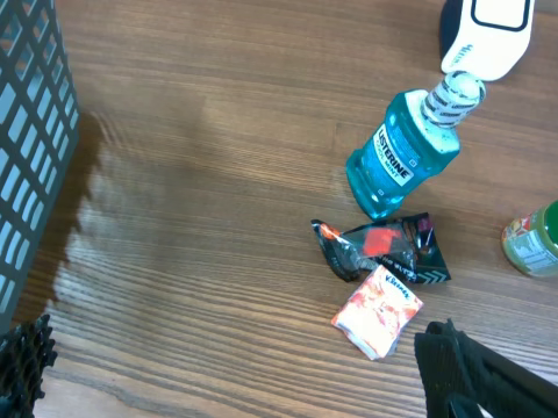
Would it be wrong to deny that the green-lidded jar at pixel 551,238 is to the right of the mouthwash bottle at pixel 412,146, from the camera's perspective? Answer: Yes
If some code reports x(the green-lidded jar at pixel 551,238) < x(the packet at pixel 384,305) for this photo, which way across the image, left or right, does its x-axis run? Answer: Left
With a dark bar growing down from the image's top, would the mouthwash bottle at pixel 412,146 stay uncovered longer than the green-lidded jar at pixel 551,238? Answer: No
